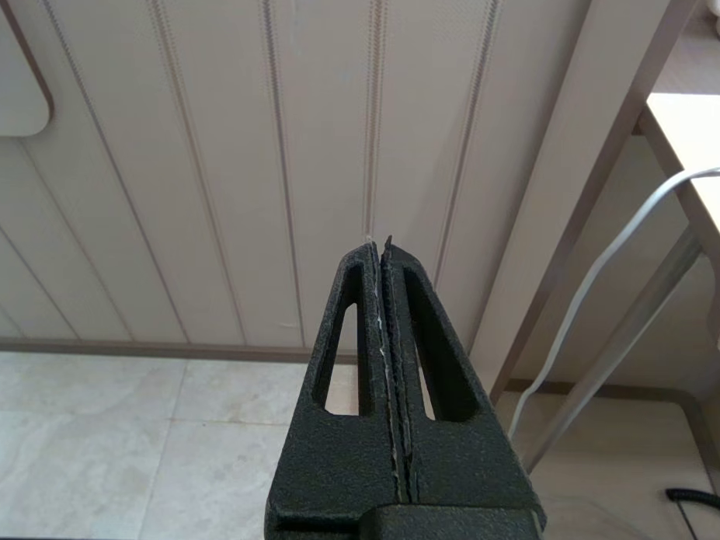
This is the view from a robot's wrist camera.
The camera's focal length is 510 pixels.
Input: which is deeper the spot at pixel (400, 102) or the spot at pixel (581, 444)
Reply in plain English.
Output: The spot at pixel (581, 444) is the more distant one.
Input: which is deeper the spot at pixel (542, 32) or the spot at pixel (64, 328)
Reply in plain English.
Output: The spot at pixel (64, 328) is the more distant one.
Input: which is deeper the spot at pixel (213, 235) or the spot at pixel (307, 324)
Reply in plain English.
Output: The spot at pixel (307, 324) is the more distant one.
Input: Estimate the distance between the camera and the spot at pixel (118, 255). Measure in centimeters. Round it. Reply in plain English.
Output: The camera is 77 centimetres from the spot at pixel (118, 255).
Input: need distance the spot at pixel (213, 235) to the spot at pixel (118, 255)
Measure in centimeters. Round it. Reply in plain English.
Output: The distance is about 16 centimetres.
